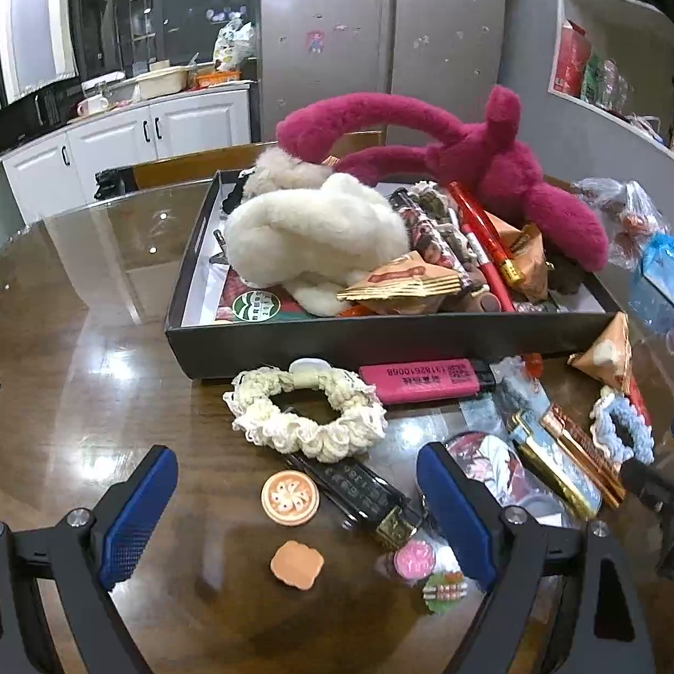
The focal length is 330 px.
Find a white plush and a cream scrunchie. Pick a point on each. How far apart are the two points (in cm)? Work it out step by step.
White plush: pixel (318, 235), depth ≈ 15.3 cm
Cream scrunchie: pixel (307, 420), depth ≈ 13.0 cm
Gap across the image ≈ 8.3 cm
Depth gap = 15.3 − 13.0 = 2.3 cm
Total distance = √(gap across the image² + depth gap²) = √(8.3² + 2.3²) = 8.6 cm
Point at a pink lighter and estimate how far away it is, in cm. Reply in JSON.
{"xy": [421, 379], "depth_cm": 16.6}
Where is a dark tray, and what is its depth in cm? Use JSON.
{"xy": [361, 344], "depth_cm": 16.1}
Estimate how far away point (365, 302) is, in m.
0.16
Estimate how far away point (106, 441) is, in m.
0.15
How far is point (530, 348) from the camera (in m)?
0.18
